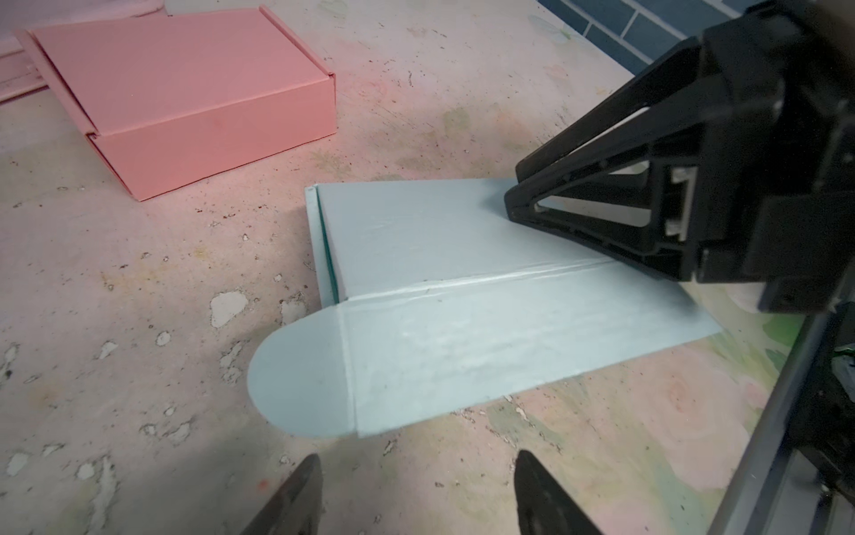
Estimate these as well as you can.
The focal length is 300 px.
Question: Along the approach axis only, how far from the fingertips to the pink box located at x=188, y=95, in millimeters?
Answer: 155

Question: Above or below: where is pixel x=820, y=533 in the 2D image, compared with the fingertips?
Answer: below

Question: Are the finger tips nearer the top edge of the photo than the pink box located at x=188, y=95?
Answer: no

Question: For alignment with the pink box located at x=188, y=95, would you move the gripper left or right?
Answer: left

